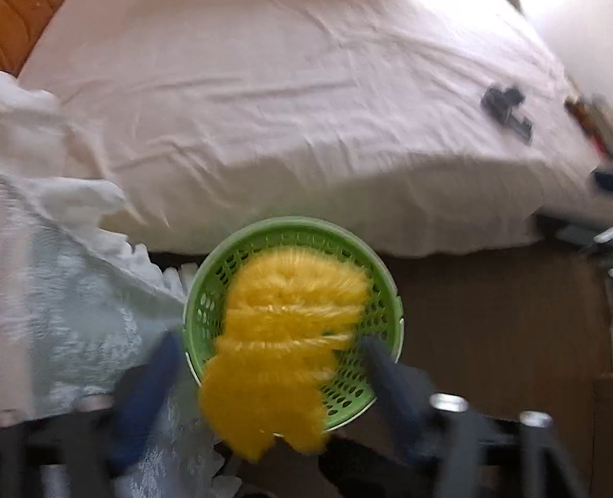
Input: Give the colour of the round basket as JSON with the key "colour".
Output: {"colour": "green"}
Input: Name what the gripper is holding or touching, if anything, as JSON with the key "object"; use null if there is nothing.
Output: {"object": "fluffy yellow item"}
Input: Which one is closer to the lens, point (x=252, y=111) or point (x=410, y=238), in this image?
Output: Point (x=252, y=111)
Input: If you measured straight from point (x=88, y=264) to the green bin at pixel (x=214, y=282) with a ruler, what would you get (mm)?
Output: About 194 millimetres
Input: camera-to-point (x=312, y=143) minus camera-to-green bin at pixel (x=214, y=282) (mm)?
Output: About 77 millimetres
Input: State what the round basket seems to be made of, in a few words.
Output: Perforated plastic
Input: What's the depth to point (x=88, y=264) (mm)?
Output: About 224 millimetres
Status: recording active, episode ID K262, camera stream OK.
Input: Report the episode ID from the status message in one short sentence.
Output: The episode ID is K262.
